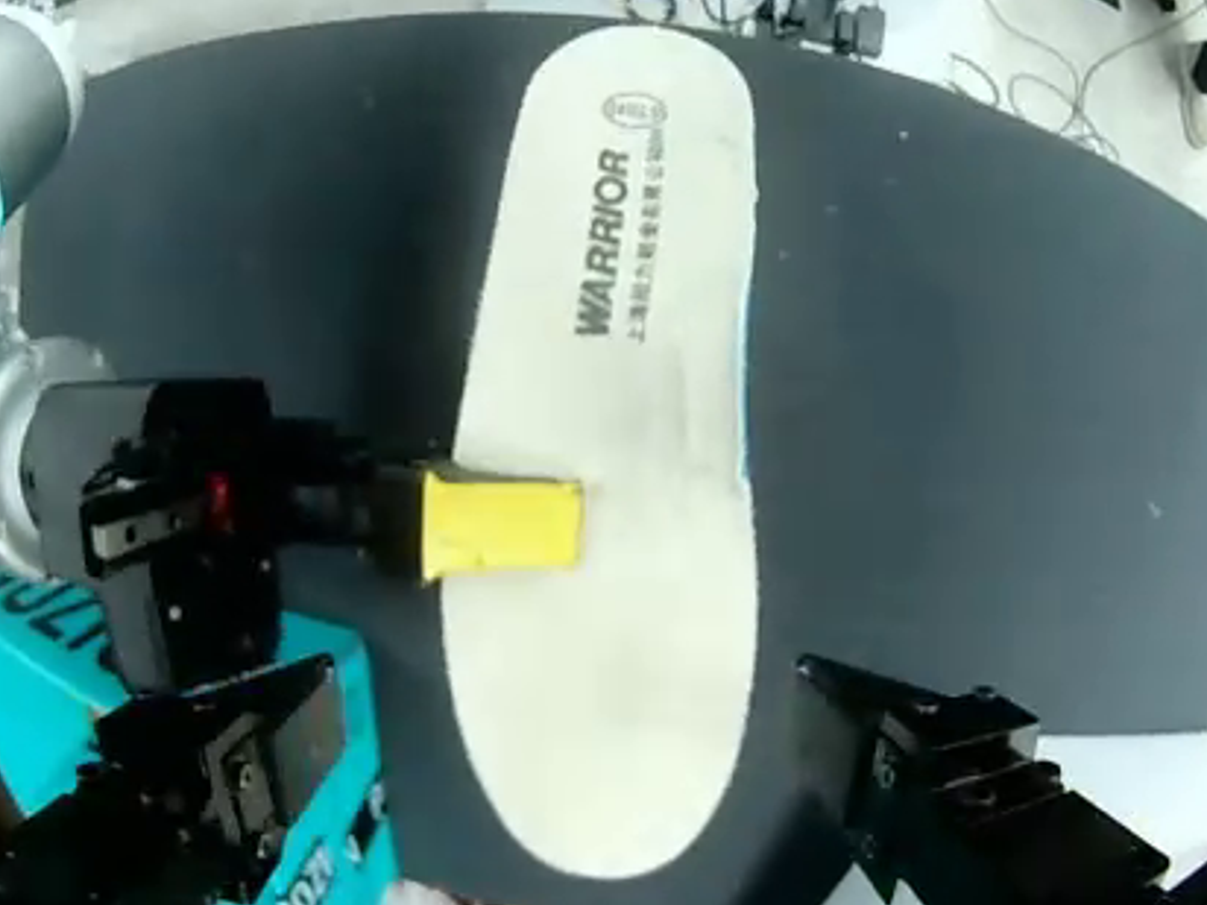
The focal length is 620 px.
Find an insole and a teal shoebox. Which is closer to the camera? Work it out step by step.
Insole: pixel (599, 678), depth ~ 15.6 cm
Teal shoebox: pixel (60, 648), depth ~ 29.7 cm
Compare the depths: 15.6 < 29.7
Closer: insole
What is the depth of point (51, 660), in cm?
28.3
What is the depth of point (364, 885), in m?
0.393
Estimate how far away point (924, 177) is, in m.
0.265
